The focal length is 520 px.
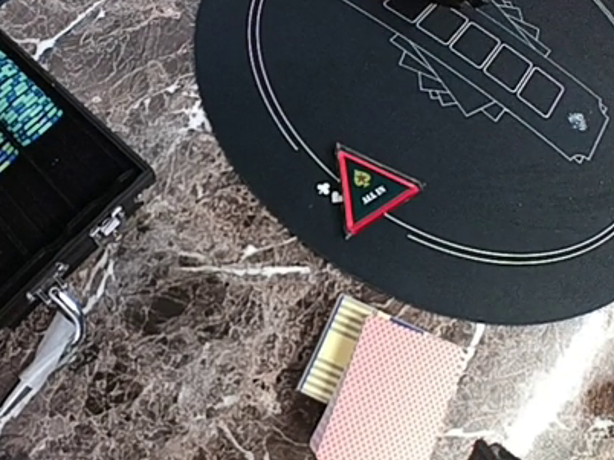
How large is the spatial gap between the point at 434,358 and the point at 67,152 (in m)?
0.276

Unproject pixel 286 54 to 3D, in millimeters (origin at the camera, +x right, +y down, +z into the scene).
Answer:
(-15, -140, 404)

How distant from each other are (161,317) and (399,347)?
0.493 ft

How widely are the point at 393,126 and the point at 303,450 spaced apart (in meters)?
0.238

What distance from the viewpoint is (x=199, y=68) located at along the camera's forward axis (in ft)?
1.287

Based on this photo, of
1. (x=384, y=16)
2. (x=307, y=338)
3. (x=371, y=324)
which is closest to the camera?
(x=371, y=324)

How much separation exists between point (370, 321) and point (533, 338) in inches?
5.23

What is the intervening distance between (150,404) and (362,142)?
233mm

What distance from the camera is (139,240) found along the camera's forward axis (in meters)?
0.341

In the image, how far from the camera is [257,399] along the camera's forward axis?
0.313 m

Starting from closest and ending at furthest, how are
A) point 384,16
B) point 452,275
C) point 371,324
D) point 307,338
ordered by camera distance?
point 371,324, point 307,338, point 452,275, point 384,16

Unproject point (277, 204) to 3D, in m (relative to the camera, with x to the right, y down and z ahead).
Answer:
(-0.020, -0.018, 0.357)

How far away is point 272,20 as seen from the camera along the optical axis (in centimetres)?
41.5

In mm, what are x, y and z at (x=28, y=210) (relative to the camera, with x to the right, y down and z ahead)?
(-187, -12, 319)

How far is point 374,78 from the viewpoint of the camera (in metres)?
0.403

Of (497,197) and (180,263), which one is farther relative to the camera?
(497,197)

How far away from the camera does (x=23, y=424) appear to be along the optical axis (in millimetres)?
288

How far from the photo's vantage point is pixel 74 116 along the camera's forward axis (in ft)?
1.117

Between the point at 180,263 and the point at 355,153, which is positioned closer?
the point at 180,263

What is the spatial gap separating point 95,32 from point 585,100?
0.438 metres

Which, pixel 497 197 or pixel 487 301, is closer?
pixel 487 301

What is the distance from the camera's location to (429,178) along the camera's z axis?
37.6cm

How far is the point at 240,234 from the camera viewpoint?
350 mm
